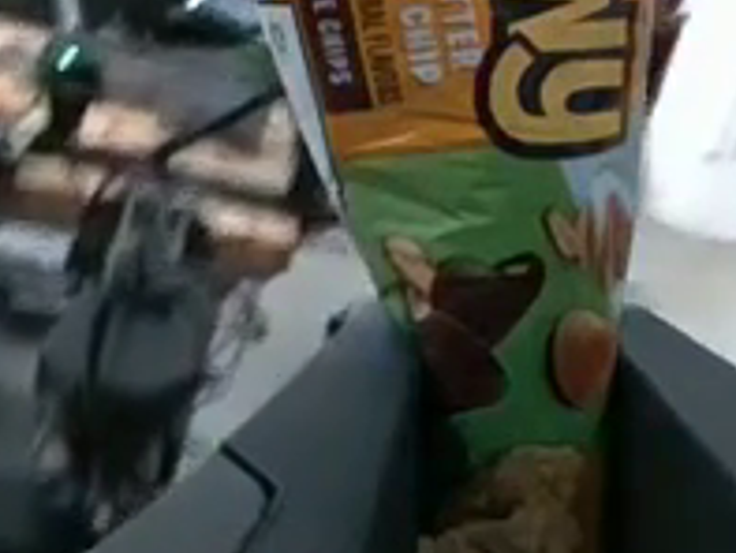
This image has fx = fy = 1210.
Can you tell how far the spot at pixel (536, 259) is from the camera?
It's roughly 0.093 metres from the lens.
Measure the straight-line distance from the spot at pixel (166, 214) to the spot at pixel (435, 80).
It's about 0.747 metres.
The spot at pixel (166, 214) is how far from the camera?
Approximately 0.823 metres.
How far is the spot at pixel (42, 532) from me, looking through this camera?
Its depth is about 0.512 metres.
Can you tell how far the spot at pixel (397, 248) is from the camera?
It's about 0.094 metres away.
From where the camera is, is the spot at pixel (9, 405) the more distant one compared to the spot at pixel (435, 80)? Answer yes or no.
Yes
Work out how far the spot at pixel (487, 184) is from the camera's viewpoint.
The spot at pixel (487, 184) sits about 0.092 metres away.
